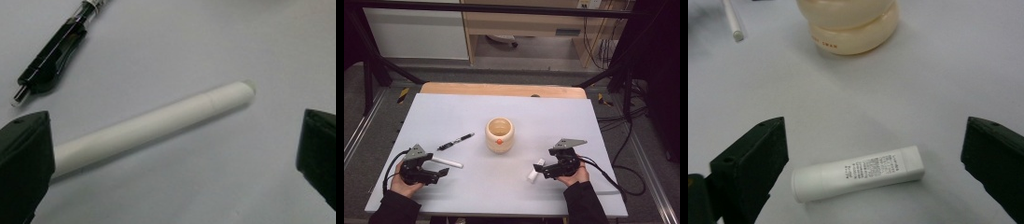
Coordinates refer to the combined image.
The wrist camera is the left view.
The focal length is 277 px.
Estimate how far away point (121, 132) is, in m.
0.13
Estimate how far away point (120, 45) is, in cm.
16.8
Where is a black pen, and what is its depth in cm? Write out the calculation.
Pixel: (72, 30)
Edge pixels: (64, 22), (83, 36)
Size in the image = √((83 − 64)² + (36 − 22)²) = 24 px
True size ≈ 1.3 cm
Depth = focal length × true size / size in the image = 277 × 1.3 / 24 = 15.0 cm
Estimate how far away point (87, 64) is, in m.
0.16
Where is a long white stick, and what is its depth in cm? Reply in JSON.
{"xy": [153, 125], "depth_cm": 13.2}
